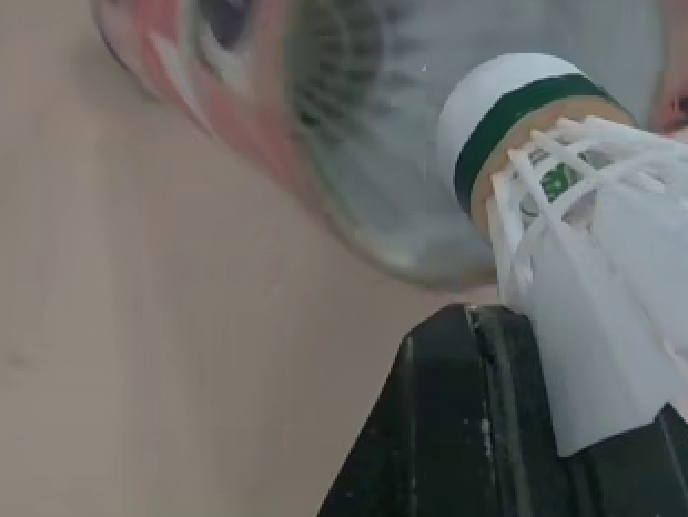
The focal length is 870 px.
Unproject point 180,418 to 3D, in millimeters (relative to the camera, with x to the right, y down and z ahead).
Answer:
(-40, 40, 221)

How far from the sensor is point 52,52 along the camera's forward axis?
226mm

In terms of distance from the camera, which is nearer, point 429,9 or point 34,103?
point 429,9

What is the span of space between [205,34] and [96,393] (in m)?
0.097

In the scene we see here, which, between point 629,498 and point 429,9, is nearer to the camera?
point 629,498

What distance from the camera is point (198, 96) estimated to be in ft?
0.537

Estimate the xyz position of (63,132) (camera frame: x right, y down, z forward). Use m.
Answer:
(-0.069, -0.032, 0.222)

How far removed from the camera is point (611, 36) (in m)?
0.138

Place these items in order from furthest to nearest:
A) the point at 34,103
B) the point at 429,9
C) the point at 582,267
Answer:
the point at 34,103 > the point at 429,9 > the point at 582,267

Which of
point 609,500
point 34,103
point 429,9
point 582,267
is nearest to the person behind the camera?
point 609,500

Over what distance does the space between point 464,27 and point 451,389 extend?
0.080 meters

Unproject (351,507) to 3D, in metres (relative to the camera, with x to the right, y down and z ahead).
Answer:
(0.001, 0.018, 0.064)

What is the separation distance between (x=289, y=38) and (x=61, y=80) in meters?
0.112

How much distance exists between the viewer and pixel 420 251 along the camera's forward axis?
0.441 ft

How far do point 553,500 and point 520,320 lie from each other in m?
0.022

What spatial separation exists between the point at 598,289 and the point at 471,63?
0.065 m

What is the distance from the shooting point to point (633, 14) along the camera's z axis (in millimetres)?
139

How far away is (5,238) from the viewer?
0.680 feet

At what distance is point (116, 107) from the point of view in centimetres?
23.2

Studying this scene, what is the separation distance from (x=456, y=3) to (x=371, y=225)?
3.7 centimetres

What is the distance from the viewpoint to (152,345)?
222mm

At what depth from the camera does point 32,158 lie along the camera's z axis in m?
0.216
